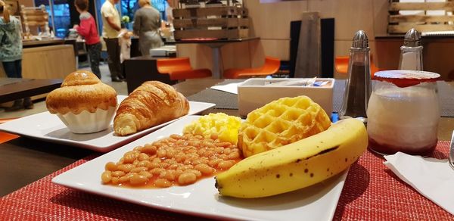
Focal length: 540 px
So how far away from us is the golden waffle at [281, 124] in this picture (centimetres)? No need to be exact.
57 cm
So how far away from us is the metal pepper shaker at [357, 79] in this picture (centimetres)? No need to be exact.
73 cm
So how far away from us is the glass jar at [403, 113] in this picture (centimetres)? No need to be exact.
56 cm
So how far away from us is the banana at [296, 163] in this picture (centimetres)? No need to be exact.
49 cm
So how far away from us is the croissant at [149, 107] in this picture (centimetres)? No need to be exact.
72 cm
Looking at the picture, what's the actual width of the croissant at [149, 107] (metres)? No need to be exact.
0.06 m
